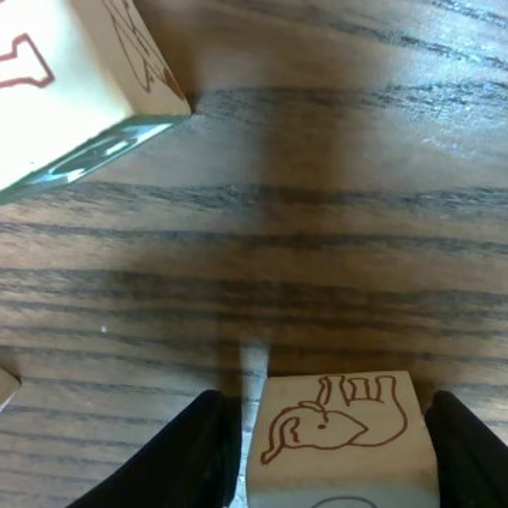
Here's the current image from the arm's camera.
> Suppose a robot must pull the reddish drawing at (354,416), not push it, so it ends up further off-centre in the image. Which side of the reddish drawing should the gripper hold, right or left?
Right.
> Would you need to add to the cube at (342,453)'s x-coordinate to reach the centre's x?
No.
